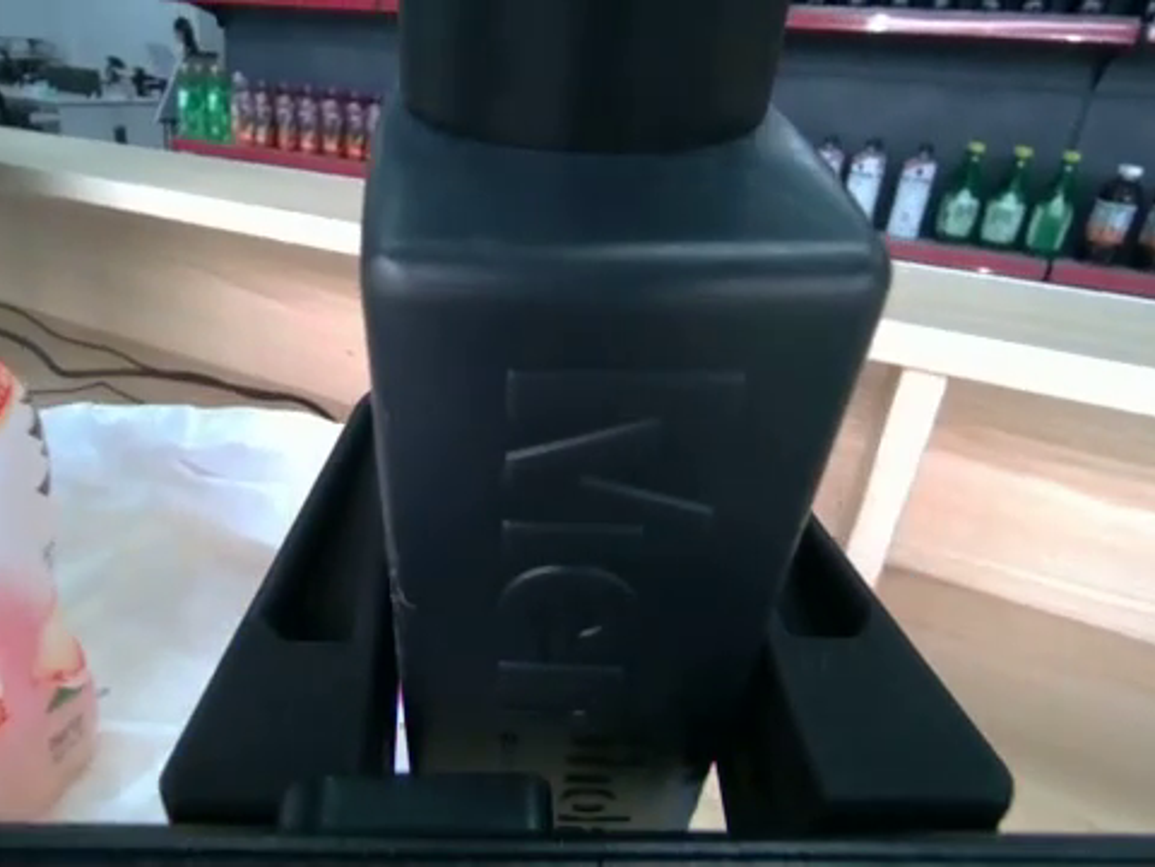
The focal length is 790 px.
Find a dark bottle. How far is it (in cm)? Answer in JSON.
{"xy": [607, 410], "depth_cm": 5.8}
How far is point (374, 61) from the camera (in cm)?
213.9
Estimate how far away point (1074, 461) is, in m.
0.420
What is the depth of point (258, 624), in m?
0.081
